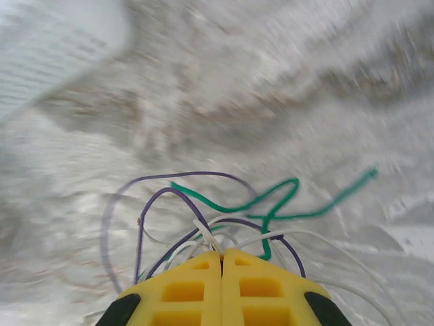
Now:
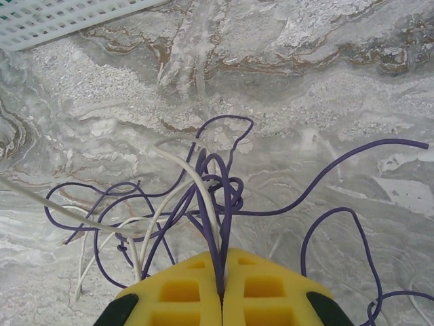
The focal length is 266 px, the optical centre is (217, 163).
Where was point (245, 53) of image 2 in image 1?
[221, 99]
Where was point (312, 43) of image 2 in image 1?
[291, 77]
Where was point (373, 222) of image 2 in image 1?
[388, 278]
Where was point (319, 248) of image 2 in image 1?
hidden
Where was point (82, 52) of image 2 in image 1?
[48, 119]
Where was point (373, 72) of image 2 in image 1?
[364, 102]
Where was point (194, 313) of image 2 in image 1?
on the gripper
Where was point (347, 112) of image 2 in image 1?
[341, 153]
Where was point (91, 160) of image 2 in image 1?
[84, 240]
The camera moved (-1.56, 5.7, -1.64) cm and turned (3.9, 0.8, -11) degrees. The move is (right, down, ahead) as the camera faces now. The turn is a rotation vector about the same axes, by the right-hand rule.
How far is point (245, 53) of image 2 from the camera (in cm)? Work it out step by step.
Match in image 1: (221, 99)
Lens distortion: small
With the camera's turn undone = (221, 99) rotated by (-3.9, -0.8, 11) degrees = (228, 119)
Disparity in y = 119 - 53 = 66 px
Pixels from centre = 119 - 163 = -44 px
Depth = (focal length * move down - pixels from centre * move ahead) / disparity = (266 * 5.7 - (-44) * (-1.64)) / 66 = (1516.2 - 72.16) / 66 = 1444.04 / 66 = 21.9 cm
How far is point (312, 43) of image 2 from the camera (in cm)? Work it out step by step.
Match in image 1: (291, 77)
Lens distortion: small
With the camera's turn undone = (291, 77) rotated by (-3.9, -0.8, 11) degrees = (299, 112)
Disparity in y = 112 - 43 = 69 px
Pixels from centre = 112 - 163 = -51 px
Depth = (focal length * move down - pixels from centre * move ahead) / disparity = (266 * 5.7 - (-51) * (-1.64)) / 69 = (1516.2 - 83.64) / 69 = 1432.56 / 69 = 20.8 cm
